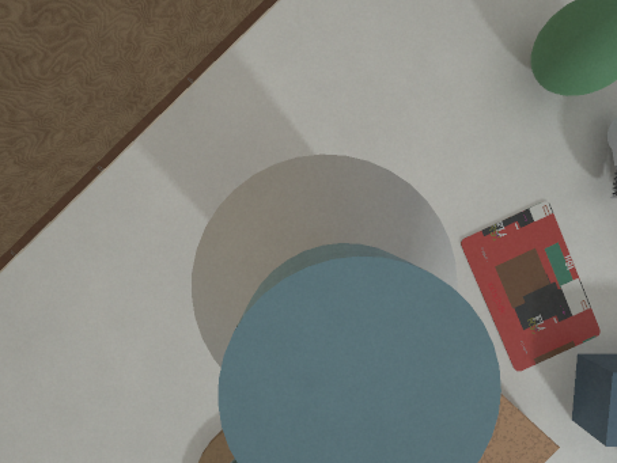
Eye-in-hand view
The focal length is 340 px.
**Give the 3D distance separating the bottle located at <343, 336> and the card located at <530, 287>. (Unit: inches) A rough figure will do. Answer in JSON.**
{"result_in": 8}

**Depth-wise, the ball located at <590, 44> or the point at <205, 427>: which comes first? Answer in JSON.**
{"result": "ball located at <590, 44>"}

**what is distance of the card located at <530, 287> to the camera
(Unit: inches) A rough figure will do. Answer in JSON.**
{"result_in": 8}

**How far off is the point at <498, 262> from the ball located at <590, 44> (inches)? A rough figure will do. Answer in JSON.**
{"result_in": 4}

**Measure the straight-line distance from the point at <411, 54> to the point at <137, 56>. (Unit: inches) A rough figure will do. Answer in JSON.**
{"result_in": 23}

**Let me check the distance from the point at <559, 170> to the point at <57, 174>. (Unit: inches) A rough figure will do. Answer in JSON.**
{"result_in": 33}

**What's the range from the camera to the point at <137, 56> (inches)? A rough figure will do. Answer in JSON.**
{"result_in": 24}

